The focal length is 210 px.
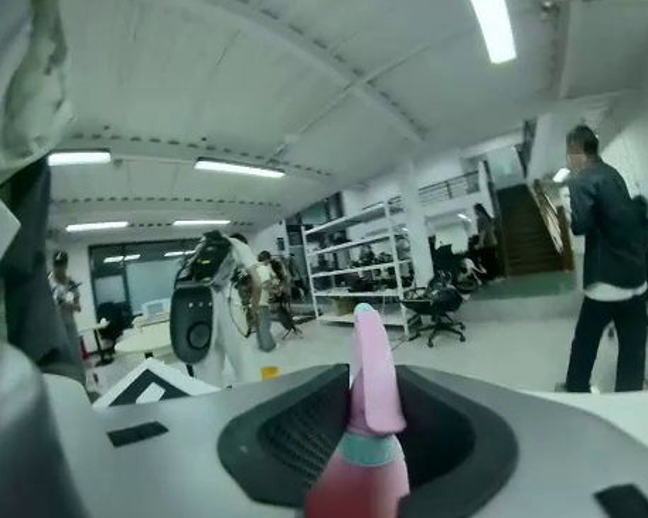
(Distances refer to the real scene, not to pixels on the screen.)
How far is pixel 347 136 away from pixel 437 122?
54.16 inches

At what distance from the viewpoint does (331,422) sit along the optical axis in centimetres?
8.6

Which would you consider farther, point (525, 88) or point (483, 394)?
point (525, 88)

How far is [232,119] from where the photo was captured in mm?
2285

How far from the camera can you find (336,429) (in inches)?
3.50

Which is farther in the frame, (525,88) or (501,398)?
(525,88)

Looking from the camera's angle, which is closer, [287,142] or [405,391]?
[405,391]

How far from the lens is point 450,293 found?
2317mm

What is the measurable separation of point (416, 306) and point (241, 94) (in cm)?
319.8

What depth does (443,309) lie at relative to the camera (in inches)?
93.32

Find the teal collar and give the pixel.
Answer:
(368, 452)

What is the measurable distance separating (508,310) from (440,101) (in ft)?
10.168

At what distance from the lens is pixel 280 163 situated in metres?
3.391

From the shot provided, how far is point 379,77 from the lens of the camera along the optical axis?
5.976 feet

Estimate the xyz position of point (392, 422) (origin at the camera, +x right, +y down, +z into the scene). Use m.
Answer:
(0.028, 0.075, 0.079)

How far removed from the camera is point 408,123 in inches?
99.16

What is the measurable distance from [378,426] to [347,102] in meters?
2.863

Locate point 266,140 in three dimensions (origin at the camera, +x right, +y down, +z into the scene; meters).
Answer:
(-0.848, -1.648, 2.835)
